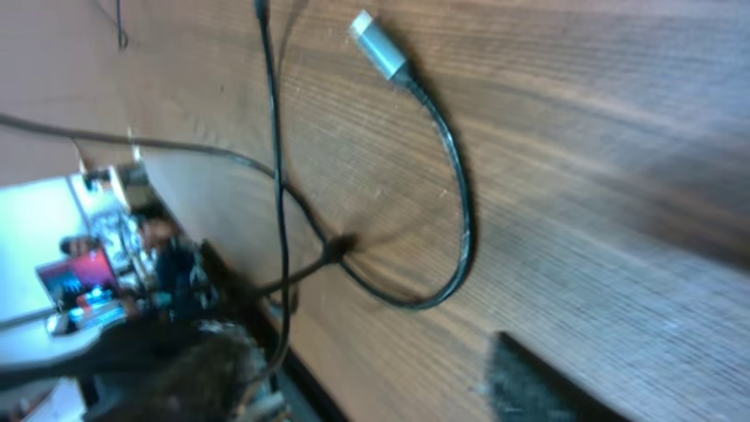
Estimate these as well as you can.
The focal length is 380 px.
What distance is the small silver connector from the robot's fingertips? -> 105 mm
